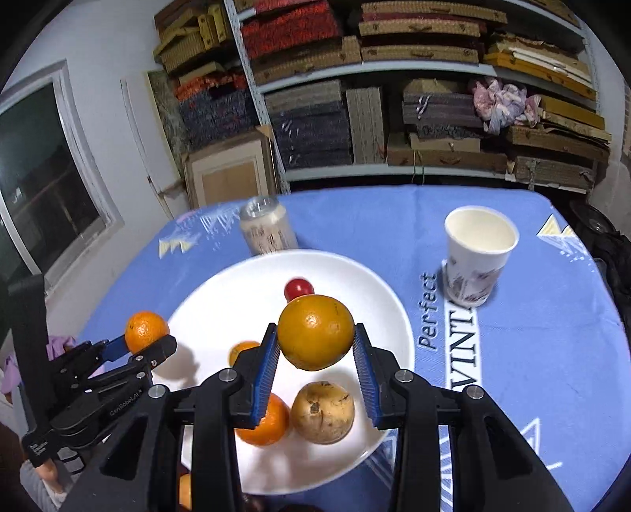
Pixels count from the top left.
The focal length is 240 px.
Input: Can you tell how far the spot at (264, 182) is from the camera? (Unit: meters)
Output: Around 1.190 meters.
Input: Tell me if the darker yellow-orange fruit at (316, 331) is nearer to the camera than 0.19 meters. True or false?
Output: True.
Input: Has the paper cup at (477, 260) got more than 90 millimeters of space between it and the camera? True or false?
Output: True.
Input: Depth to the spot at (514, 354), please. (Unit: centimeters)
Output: Close to 16.2 centimeters.
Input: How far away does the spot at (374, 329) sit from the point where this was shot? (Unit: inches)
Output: Roughly 8.4 inches.
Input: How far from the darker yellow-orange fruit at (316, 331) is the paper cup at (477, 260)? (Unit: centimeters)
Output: My estimate is 15.4 centimeters.
